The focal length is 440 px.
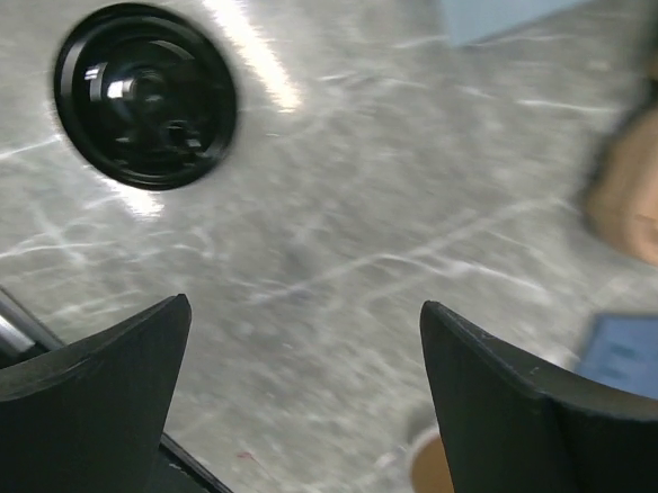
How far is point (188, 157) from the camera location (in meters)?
0.243

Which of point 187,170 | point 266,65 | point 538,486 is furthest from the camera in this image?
point 266,65

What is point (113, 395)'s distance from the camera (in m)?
0.097

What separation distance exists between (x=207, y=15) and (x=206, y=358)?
233 mm

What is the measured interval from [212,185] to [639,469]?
0.278 metres

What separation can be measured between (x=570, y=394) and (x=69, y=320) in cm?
31.6

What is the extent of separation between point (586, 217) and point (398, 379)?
205 millimetres

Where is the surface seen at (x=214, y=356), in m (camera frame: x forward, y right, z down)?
(0.327, -0.086, 0.082)

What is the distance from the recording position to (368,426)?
0.373 metres

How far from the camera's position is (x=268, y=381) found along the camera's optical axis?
0.342 metres

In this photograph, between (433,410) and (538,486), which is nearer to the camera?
(538,486)

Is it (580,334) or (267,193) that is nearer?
(267,193)

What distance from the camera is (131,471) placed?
0.347 feet

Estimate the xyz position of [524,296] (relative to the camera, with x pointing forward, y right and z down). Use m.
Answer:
(0.372, 0.165, 0.042)

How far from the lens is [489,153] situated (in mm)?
332

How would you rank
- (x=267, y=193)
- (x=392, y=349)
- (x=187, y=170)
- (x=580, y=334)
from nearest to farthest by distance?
(x=187, y=170) → (x=267, y=193) → (x=392, y=349) → (x=580, y=334)

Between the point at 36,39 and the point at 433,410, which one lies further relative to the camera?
the point at 433,410

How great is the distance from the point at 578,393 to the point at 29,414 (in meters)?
0.091

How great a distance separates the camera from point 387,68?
300 mm

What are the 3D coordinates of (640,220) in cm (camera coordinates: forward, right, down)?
(29.2, 20.6, -1.7)

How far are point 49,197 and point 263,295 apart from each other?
0.154 meters

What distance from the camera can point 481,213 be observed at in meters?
0.344

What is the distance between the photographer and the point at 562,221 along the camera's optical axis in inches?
14.23
